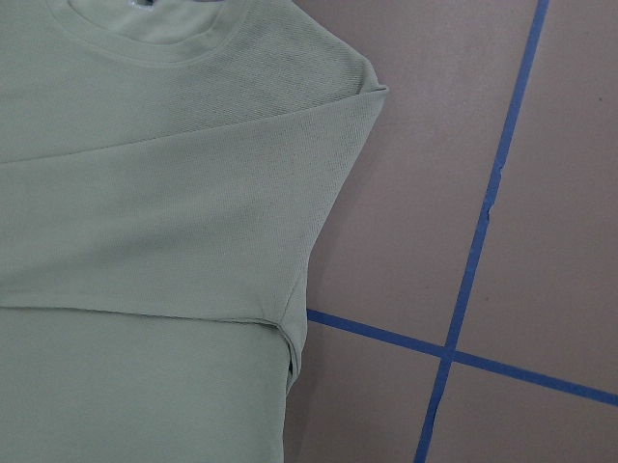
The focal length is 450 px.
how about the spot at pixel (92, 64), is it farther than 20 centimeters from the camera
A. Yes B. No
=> A. Yes
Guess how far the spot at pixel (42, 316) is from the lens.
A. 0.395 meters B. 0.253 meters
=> A. 0.395 meters
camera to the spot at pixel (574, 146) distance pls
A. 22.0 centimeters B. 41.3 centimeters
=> B. 41.3 centimeters
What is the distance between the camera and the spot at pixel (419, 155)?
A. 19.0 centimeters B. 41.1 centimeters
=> B. 41.1 centimeters
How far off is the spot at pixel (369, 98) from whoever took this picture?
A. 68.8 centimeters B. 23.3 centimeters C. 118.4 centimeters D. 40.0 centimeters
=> D. 40.0 centimeters
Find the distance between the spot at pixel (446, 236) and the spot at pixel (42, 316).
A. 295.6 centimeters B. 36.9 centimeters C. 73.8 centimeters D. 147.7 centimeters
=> B. 36.9 centimeters
